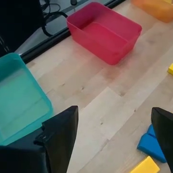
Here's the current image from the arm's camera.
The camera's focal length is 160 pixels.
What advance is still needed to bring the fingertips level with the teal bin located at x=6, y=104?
approx. 9.1 inches
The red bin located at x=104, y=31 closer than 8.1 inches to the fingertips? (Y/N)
N
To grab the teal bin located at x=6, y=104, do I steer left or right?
left
